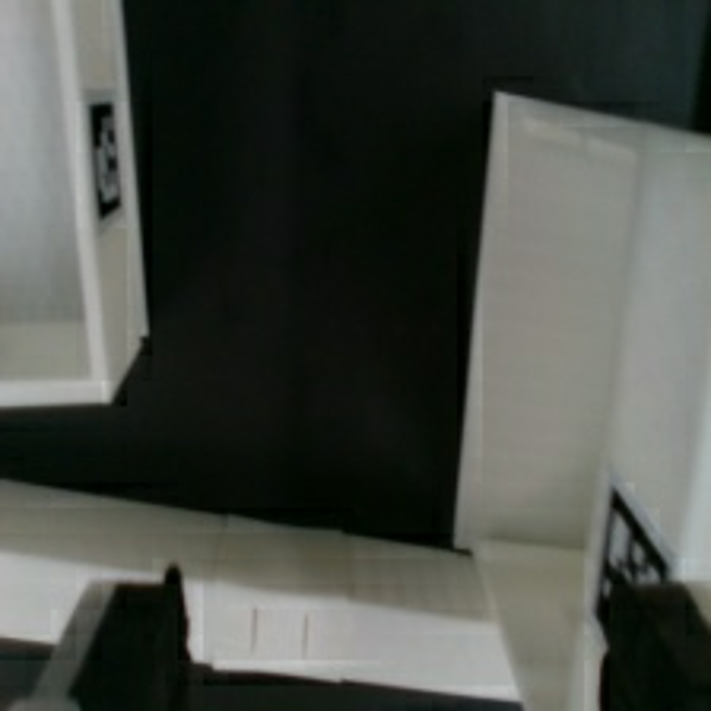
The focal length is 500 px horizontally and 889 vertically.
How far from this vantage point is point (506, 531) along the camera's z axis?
0.234 m

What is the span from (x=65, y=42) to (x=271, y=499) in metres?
0.124

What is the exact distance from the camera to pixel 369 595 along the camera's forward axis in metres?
0.204

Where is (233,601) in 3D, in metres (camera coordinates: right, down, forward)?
(-0.049, 0.055, 0.194)

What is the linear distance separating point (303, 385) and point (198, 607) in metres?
0.064

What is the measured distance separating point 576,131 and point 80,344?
0.197 metres

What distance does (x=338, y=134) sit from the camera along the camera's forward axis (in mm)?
197

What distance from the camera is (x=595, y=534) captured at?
234mm

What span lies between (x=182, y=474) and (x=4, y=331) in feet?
0.238

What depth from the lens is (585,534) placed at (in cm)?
23.8

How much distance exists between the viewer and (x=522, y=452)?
0.747ft

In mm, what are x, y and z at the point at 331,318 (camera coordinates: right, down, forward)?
(-12, -7, 209)

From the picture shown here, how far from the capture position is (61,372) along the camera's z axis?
16.5 cm

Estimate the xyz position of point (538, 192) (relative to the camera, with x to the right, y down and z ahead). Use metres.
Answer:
(0.074, -0.037, 0.208)

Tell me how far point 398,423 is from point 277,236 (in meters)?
0.069

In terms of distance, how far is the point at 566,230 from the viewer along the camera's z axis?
212 mm

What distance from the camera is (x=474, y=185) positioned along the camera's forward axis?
20.5cm

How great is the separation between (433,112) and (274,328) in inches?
3.18
